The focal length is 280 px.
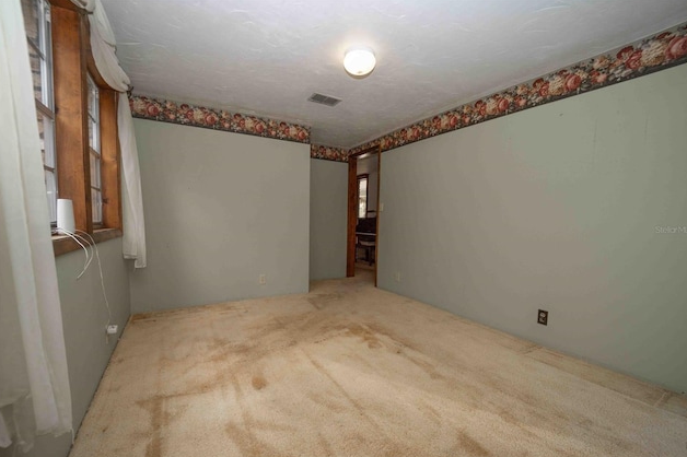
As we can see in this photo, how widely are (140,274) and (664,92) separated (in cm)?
444

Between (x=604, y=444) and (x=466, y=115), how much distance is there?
2683 millimetres

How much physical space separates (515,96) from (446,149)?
778 millimetres

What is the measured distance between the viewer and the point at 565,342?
2131 millimetres

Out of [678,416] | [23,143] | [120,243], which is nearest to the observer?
[23,143]

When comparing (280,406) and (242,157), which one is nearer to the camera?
(280,406)

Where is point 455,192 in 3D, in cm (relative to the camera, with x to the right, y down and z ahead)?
(121, -38, 299)

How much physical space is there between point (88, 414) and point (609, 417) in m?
2.68

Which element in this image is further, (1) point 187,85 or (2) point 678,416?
(1) point 187,85

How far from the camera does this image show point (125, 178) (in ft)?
7.54

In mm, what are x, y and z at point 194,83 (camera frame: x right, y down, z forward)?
(-1374, -1335, 2571)

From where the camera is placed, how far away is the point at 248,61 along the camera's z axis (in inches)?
85.6

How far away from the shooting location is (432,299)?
129 inches

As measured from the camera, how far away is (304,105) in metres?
3.03

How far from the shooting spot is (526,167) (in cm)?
237

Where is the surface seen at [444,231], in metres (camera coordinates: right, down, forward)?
(1.14, 0.03, 3.12)

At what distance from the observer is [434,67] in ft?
7.29

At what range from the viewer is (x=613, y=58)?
1.91 m

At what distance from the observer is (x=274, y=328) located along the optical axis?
253 centimetres

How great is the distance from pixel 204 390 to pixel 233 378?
0.17 metres

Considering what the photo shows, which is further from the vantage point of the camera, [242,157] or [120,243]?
[242,157]

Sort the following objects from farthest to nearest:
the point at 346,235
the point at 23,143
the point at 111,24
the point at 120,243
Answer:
the point at 346,235 → the point at 120,243 → the point at 111,24 → the point at 23,143

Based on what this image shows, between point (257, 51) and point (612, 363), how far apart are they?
3335 mm
